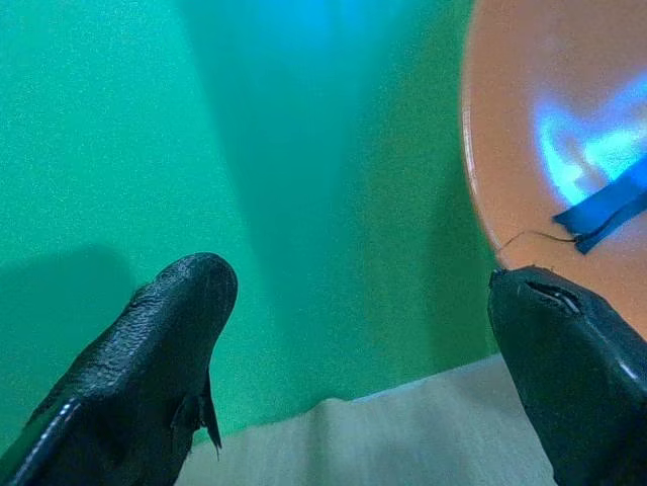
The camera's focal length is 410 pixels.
Pixel <524, 149> appears at a camera distance of 318 mm.
A string stretched from pixel <555, 67> to pixel <156, 452> would measure 348 mm.
From the lens, pixel <519, 387> is about 90 mm away.
Pixel <156, 452> lies at roughly 67 mm from the camera.
Pixel <145, 57> appears at a camera distance of 275 mm.
